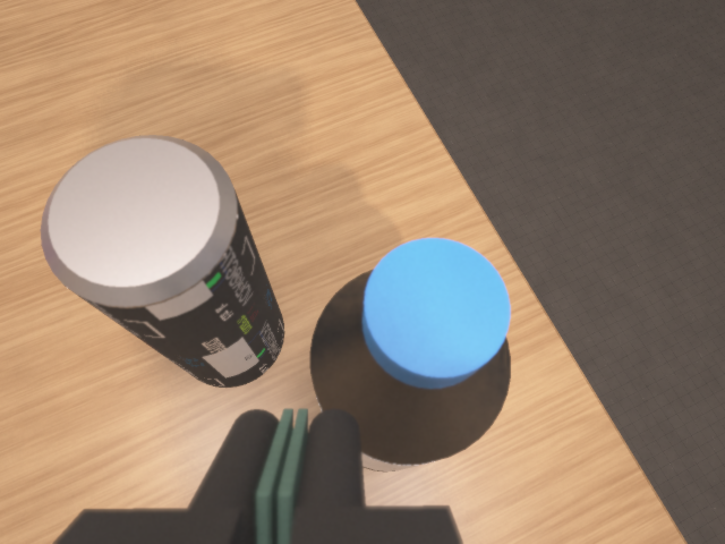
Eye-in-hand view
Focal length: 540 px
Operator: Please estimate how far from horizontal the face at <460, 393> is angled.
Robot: 63°
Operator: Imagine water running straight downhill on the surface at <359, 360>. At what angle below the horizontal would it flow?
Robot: 63°
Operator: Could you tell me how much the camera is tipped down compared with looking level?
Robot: 68°
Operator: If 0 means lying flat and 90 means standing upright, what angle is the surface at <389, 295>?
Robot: 0°
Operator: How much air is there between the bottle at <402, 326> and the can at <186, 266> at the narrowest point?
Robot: 1 in
